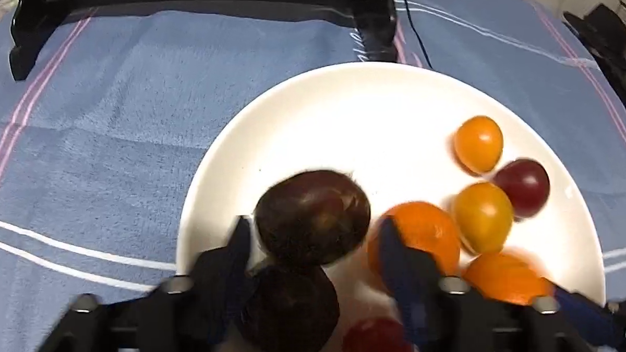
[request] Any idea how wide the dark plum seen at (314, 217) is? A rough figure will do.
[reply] Roughly 4 centimetres.
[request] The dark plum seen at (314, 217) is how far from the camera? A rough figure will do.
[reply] Roughly 9 centimetres.
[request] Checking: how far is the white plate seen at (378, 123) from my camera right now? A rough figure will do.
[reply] Roughly 21 centimetres.
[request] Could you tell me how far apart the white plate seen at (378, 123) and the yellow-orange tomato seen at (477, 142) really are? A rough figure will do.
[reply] Roughly 7 centimetres.
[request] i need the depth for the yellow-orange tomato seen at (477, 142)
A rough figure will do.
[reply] Roughly 19 centimetres.
